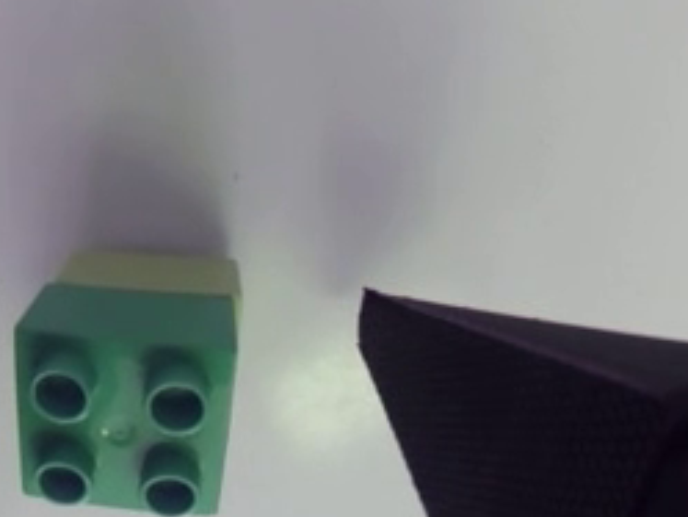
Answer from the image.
**Question:** Which one's nearer, pixel (233, 432) or pixel (42, 6)?
**Answer:** pixel (42, 6)

**Question:** Which one is deeper in the image, the green four-stud duplo brick seen at (125, 413) or pixel (9, 288)?
**Answer:** pixel (9, 288)

**Question:** In the actual world, pixel (283, 12) is how far from the green four-stud duplo brick seen at (125, 413)?
**Answer:** approx. 77 millimeters

**Question:** Is the gap between the camera and pixel (584, 117) smaller than 60 millimeters?
**Answer:** no

**Question:** Which of the two, pixel (186, 322) or pixel (111, 233), is further from the camera?
**Answer:** pixel (111, 233)

**Question:** distance pixel (42, 6) and pixel (584, 117)
**Answer:** approx. 117 millimeters

**Question:** Pixel (233, 432) from pixel (111, 233), distance?
**Answer:** approx. 54 millimeters

**Question:** What's the length of the vector from pixel (186, 322) to pixel (9, 288)?
**Answer:** approx. 53 millimeters

